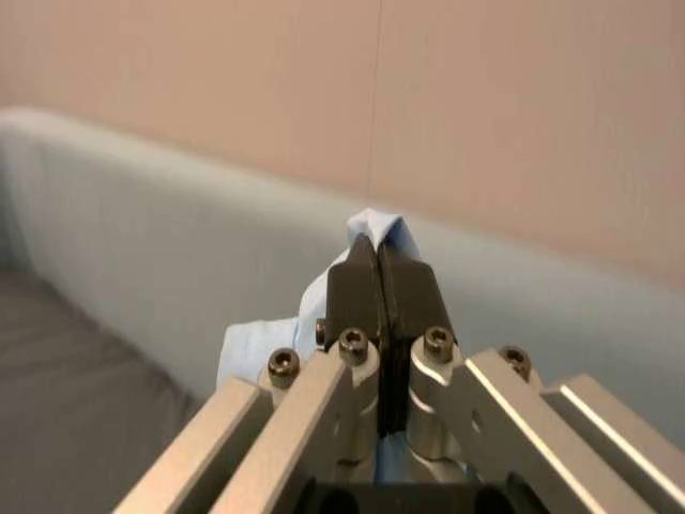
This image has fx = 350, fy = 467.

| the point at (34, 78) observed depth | 1123 mm. |
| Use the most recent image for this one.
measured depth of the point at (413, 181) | 563 mm. |
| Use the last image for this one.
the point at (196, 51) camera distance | 751 mm. |
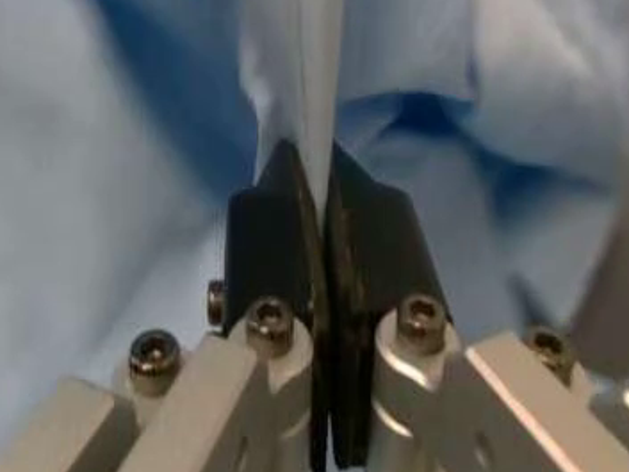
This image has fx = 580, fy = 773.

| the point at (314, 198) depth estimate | 120 mm. |
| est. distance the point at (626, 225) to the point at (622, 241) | 12 mm. |
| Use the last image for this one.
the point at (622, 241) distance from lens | 313 mm. |
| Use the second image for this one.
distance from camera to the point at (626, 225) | 321 mm. |
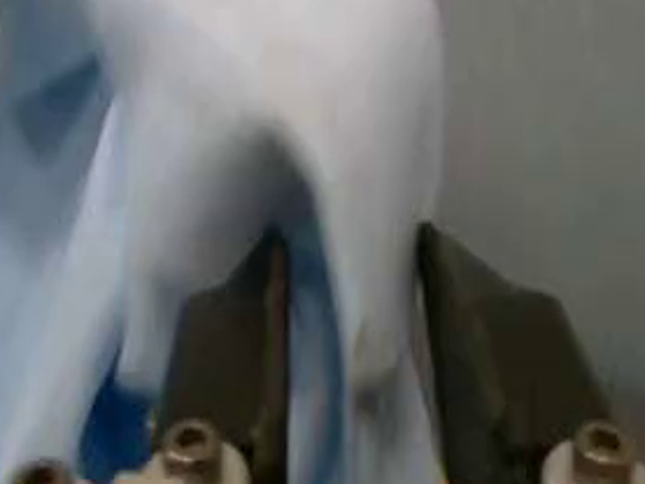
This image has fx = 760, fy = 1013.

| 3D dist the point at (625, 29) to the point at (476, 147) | 86 mm. |
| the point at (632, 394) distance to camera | 433 mm. |
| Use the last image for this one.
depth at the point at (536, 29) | 368 mm. |
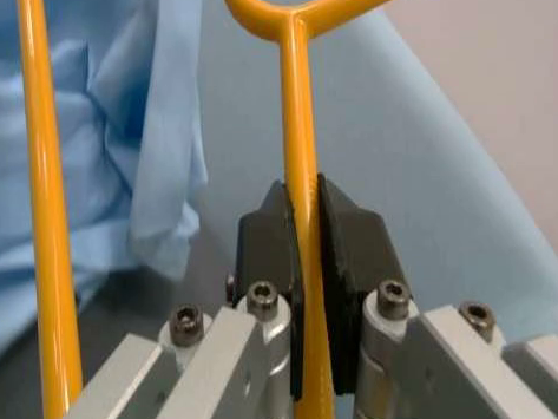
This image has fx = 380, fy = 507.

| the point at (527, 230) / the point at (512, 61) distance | 207 mm. |
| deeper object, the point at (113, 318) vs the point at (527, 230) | The point at (527, 230). |
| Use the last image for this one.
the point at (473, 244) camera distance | 498 mm. |
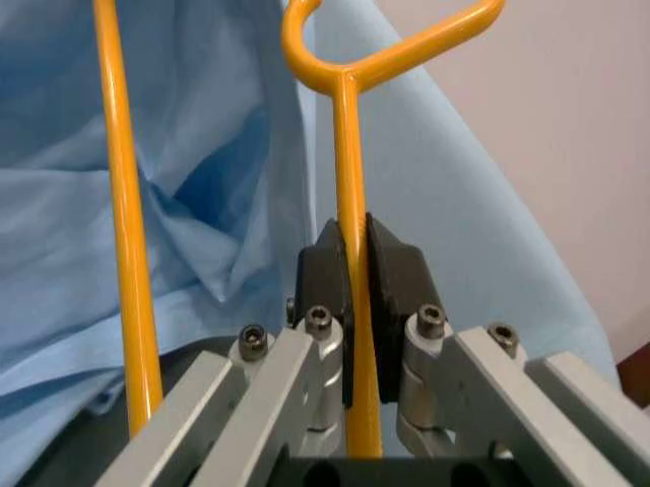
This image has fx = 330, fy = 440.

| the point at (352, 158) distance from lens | 133 mm. |
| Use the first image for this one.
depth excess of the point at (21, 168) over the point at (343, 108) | 424 mm. |
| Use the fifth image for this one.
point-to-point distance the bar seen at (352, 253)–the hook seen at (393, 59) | 71 mm. |
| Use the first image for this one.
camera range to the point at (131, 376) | 821 mm. |
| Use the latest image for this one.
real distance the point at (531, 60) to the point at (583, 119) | 106 mm. |
